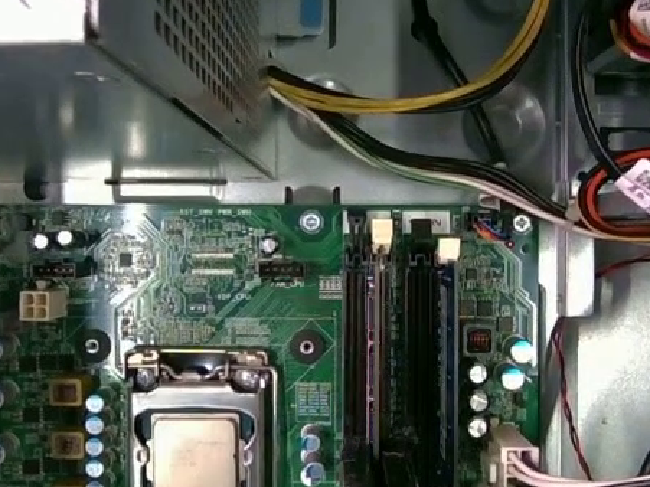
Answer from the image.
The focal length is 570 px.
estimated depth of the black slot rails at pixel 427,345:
7.3 inches
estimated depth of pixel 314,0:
8.1 inches
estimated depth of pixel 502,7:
8.0 inches
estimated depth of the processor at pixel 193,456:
7.6 inches
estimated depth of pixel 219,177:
7.8 inches
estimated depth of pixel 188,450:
7.6 inches
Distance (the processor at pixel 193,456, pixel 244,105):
4.7 inches
